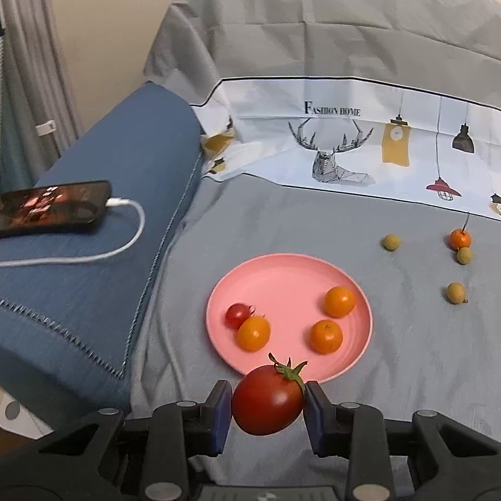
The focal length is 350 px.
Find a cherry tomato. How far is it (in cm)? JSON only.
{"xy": [253, 334], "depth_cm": 39.3}
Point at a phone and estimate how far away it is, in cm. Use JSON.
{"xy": [71, 207], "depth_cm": 32.0}
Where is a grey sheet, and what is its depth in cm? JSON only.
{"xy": [441, 340], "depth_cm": 41.9}
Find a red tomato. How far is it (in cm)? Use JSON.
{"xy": [267, 400], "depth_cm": 13.3}
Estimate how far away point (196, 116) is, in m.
0.599
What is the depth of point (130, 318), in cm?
37.9
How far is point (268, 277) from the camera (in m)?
0.473
